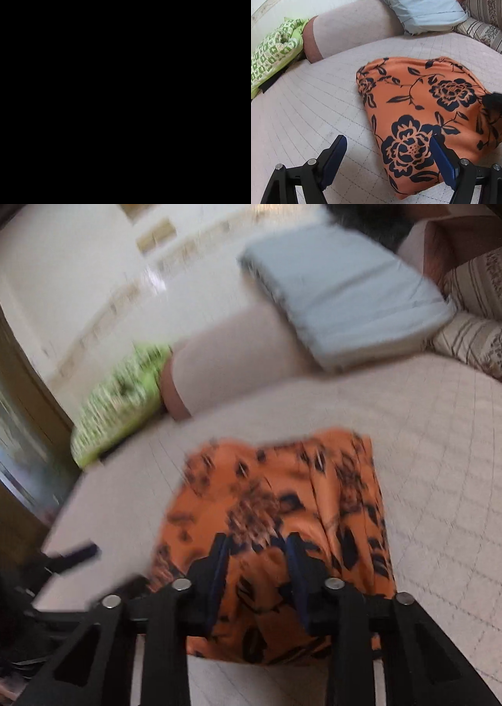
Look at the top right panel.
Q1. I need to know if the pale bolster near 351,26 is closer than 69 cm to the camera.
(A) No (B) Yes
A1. B

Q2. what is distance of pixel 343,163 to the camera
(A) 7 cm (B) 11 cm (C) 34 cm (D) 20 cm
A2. D

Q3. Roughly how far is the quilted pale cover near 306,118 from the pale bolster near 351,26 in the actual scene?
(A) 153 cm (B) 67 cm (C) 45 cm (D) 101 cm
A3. C

